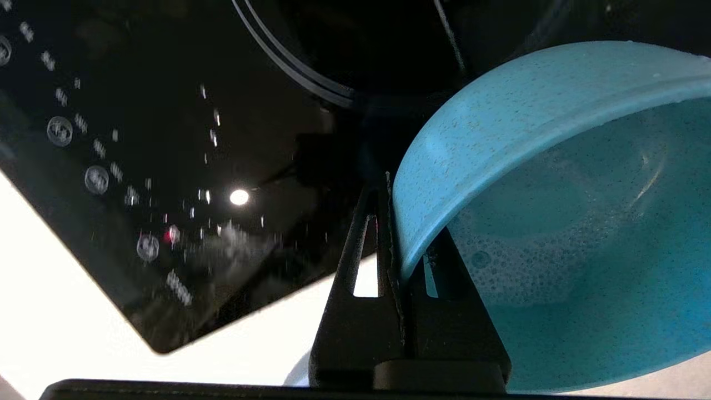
Give the depth of the teal-blue bowl at pixel (555, 194) relative to the camera. Give it in centimeters.
15.5 cm

Range to the spot at (153, 129)? Give it in centimeters.
19.5 cm

Would you say the spot at (571, 306) sits under 40 cm away from the camera? Return a boolean.
true

camera to the spot at (138, 214) distance pls
Give it in centimeters.
20.5 cm

How far off is the teal-blue bowl at pixel (555, 194) from the spot at (305, 105)? Give it in centimeters.
13.6 cm

How far is the spot at (678, 332) from me, looking through this camera? Give it in centimeters.
13.0 cm

